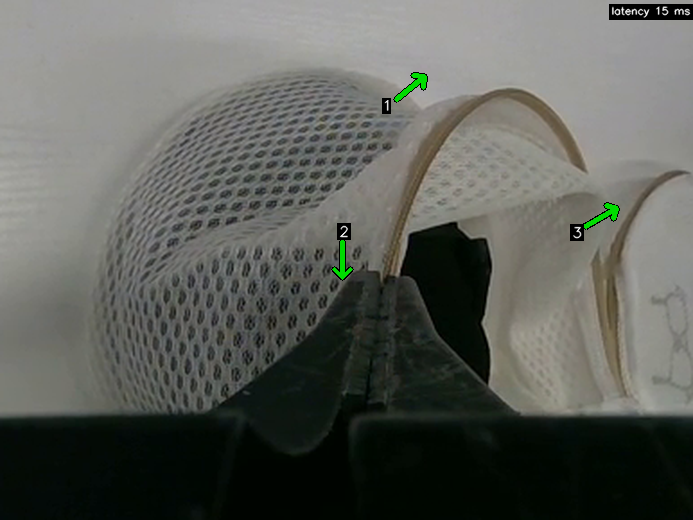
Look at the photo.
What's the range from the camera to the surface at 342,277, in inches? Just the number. 6.3
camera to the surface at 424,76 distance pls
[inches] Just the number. 11.8
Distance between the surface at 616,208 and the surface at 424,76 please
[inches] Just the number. 4.6
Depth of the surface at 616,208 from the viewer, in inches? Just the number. 13.1
